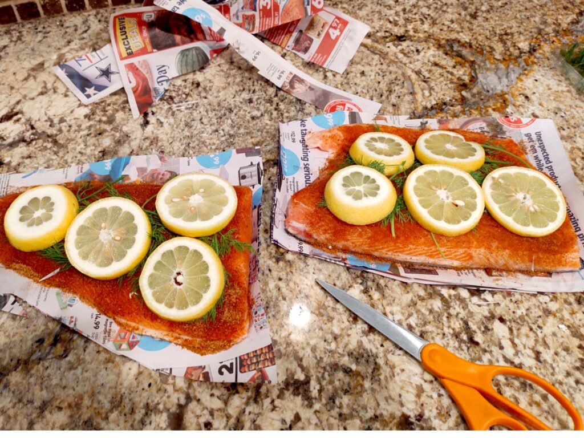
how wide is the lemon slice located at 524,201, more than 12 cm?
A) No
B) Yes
A)
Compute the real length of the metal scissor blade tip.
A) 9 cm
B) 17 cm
A)
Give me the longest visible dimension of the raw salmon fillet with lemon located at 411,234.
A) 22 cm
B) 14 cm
A)
